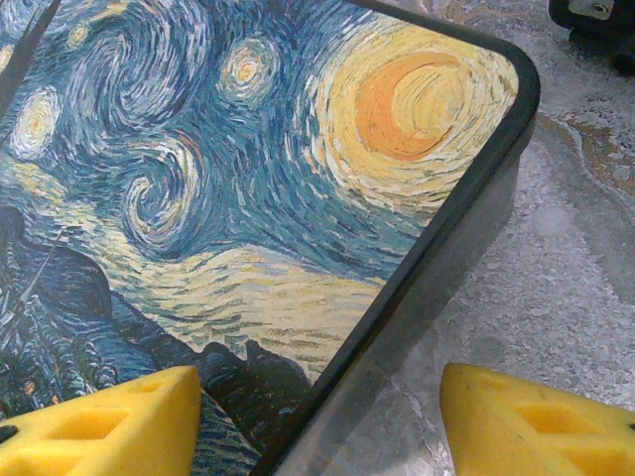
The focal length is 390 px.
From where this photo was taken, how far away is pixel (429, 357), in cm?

Pixel (429, 357) sits about 15.2cm away.

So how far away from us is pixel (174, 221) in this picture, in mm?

Its depth is about 107mm.

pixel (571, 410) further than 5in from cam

no

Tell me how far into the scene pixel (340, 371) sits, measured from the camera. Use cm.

Looks like 7.9cm.

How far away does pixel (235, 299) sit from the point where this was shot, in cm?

Maybe 9.3cm.

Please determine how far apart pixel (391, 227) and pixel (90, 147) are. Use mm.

Roughly 109mm.

